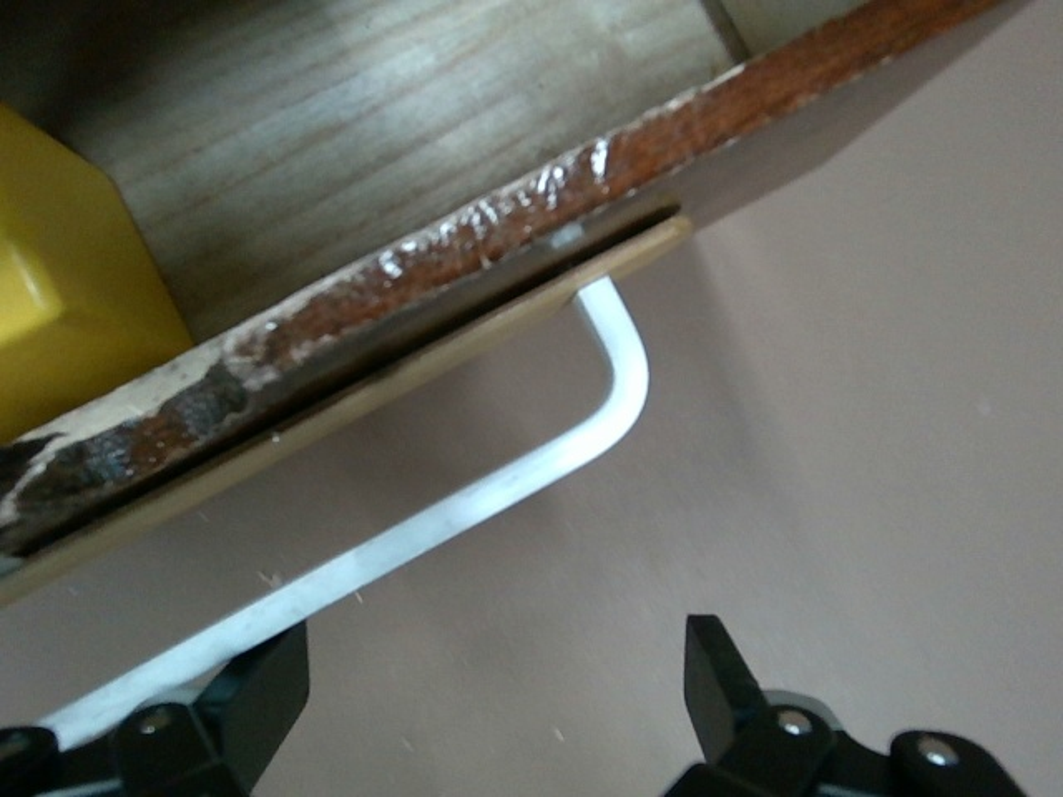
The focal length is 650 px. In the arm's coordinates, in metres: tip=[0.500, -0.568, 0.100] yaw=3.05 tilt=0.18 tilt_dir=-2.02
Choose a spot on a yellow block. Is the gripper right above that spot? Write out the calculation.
Yellow block: at (90, 319)
Going straight down, the gripper lands at: (497, 572)
Error right in the picture ≈ -0.107 m
Error up in the picture ≈ 0.089 m
Picture right, in the arm's axes = (cos(yaw), sin(yaw)) = (cos(3.05), sin(3.05)) = (-0.996, 0.091)
Picture up, in the arm's axes = (-sin(yaw), cos(yaw)) = (-0.091, -0.996)
Move = error right × picture right + error up × picture up = -0.107 × (-0.996, 0.091) + 0.089 × (-0.091, -0.996) = (0.098, -0.098) m
New position = tip + move = (0.500, -0.568) + (0.098, -0.098) = (0.598, -0.666) m
Distance to move = √(0.098² + (-0.098)²) = 0.139 m
Lined up (within 0.02 m)? 0.139 ≥ 0.02, so no
